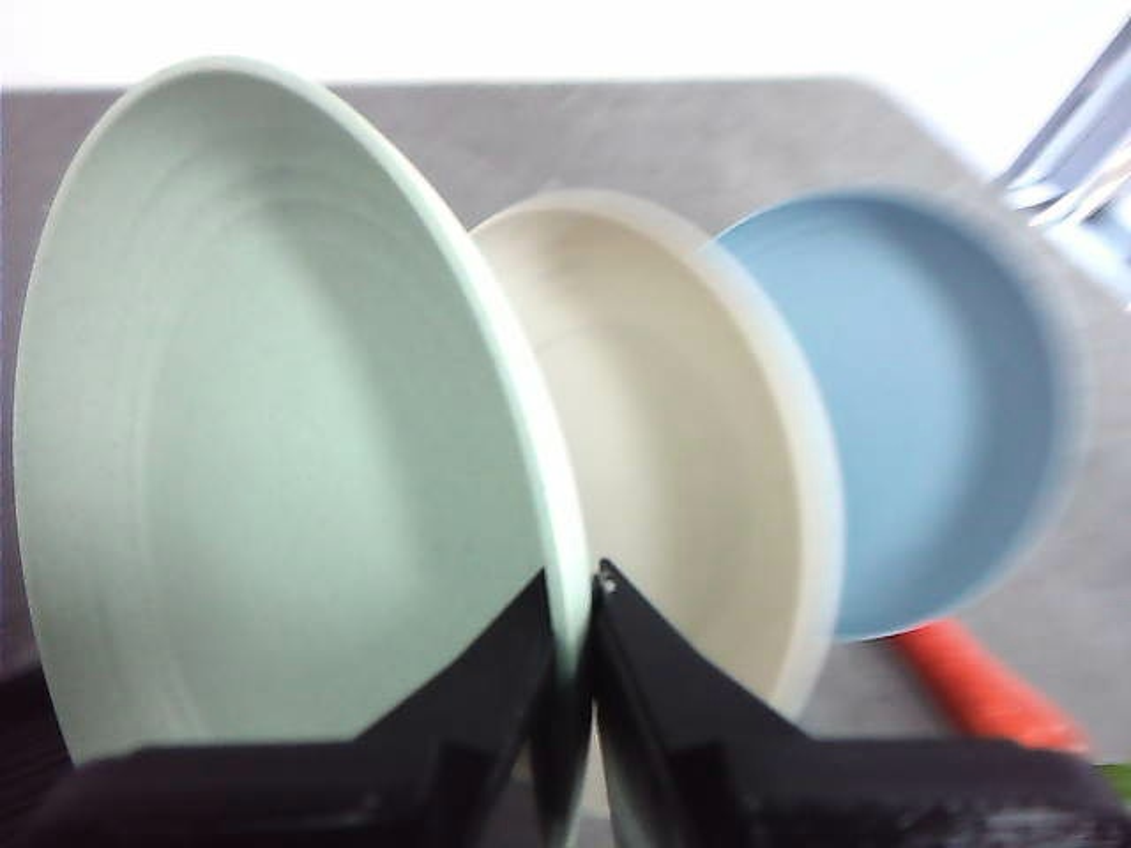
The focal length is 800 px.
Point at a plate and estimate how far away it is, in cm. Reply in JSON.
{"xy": [925, 331], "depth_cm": 34.9}
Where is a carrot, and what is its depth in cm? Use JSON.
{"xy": [983, 696], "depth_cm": 39.8}
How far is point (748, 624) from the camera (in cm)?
21.1
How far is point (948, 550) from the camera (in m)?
0.335
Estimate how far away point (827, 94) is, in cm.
89.5
